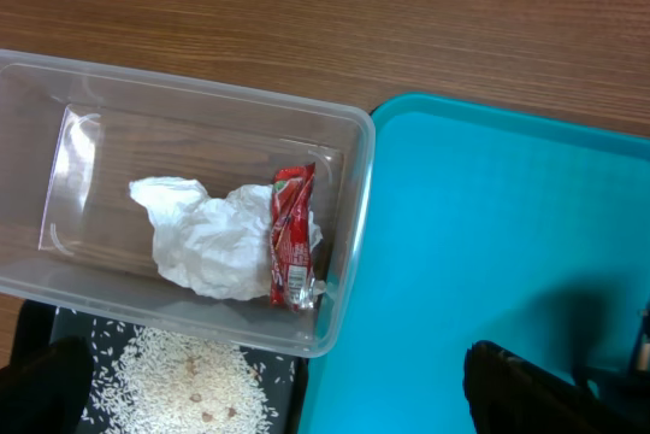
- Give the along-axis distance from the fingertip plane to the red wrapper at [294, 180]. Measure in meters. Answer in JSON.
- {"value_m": 0.267}
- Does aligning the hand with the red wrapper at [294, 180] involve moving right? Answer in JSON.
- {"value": true}
